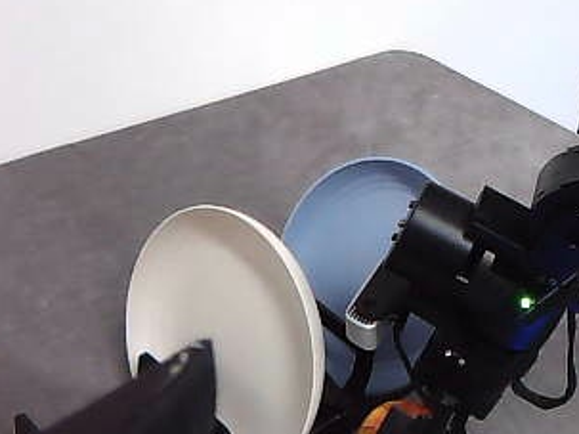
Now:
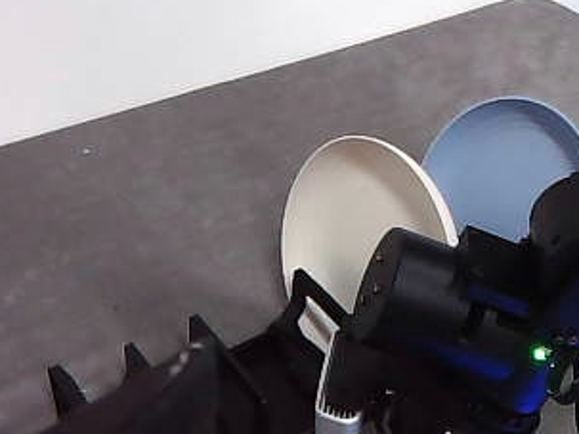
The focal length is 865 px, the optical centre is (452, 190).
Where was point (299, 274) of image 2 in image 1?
[144, 358]
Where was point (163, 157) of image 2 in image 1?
out of view
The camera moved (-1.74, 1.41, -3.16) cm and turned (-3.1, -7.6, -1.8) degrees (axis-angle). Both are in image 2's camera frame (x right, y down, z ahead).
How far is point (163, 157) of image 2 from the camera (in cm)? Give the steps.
In image 1: out of view, so can't triangulate
Estimated depth ≈ 91.6 cm
